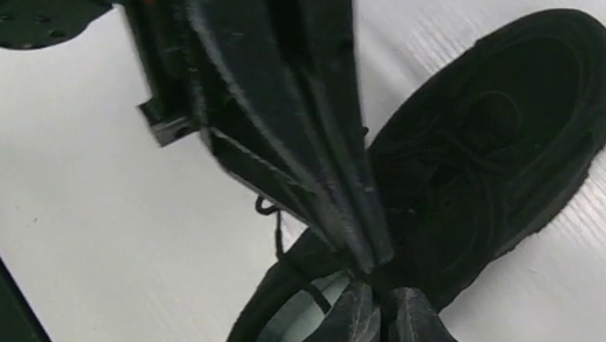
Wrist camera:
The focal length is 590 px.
Can you estimate how far the point at (316, 211) is from the point at (396, 97)? (Unit: millimeters) Digits only. 169
Point to a shoe. Write "unknown" for anything that's not in the picture. (504, 158)
Compute the depth of the point at (536, 122) in camera coordinates. (Unit: millimeters) Digits only. 292
